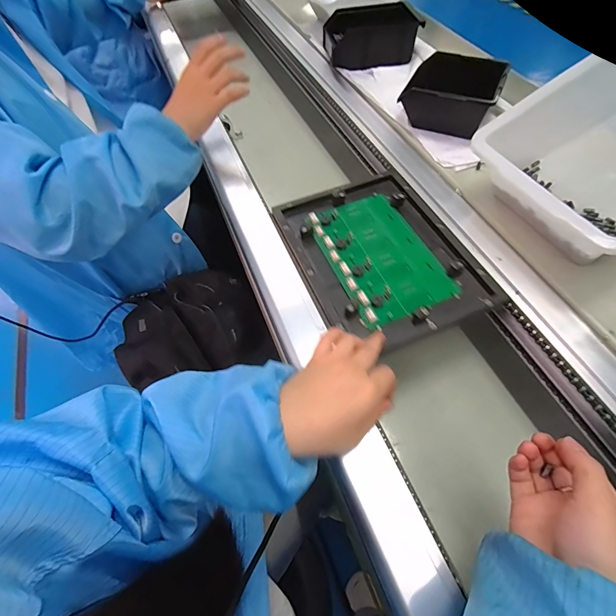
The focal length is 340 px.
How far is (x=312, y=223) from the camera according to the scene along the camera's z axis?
0.45 m

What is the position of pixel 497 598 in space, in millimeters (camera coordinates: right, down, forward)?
(110, 168, 200)

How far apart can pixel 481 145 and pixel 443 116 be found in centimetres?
16.9

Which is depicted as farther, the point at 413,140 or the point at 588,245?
the point at 413,140

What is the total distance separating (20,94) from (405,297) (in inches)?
23.27

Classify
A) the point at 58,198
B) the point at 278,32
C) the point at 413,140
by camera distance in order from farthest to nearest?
the point at 278,32 → the point at 413,140 → the point at 58,198

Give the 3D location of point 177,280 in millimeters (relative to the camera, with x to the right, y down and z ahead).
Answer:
(-267, -56, 704)

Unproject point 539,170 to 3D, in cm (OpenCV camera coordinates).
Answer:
(30.1, -17.9, 44.8)

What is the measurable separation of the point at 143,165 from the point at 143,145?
0.03 meters

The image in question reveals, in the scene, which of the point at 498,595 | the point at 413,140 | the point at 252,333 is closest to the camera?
the point at 498,595

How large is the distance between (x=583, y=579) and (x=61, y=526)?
0.27 m

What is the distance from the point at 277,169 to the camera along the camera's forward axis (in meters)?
0.80

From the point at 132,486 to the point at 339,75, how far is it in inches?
28.54

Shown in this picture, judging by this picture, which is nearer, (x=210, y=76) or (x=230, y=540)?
(x=230, y=540)

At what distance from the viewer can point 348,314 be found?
378 millimetres

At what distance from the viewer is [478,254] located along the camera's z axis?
41.3 cm

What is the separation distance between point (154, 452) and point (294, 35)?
0.84 metres

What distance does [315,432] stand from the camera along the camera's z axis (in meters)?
0.26

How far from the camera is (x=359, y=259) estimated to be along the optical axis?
421 millimetres

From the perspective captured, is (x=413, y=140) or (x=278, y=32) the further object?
(x=278, y=32)

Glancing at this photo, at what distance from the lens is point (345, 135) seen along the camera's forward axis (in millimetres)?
597

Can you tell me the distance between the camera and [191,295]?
27.08 inches

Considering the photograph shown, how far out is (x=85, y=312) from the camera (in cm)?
85.6
